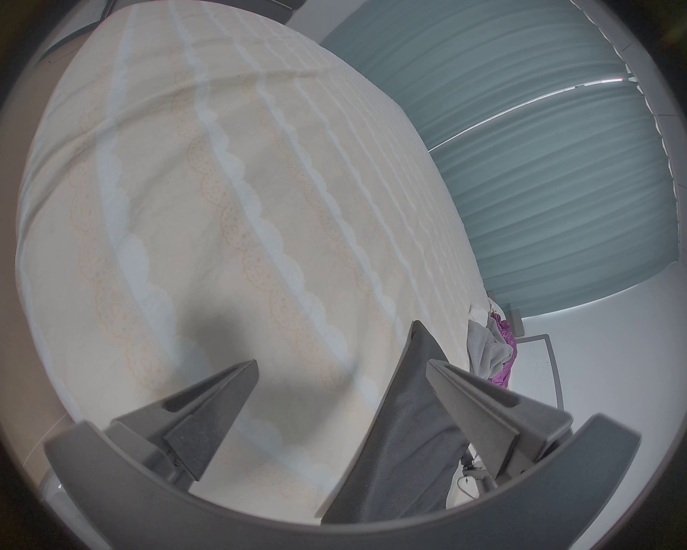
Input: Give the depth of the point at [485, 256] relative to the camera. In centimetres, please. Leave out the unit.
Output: 133.7
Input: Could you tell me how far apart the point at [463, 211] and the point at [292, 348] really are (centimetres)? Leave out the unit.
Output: 164.6
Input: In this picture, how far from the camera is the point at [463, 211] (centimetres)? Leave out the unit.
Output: 128.9
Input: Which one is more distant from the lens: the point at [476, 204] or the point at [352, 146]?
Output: point at [476, 204]
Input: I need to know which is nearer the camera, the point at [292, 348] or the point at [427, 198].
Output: point at [292, 348]
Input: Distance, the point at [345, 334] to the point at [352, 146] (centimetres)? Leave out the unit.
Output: 24.7
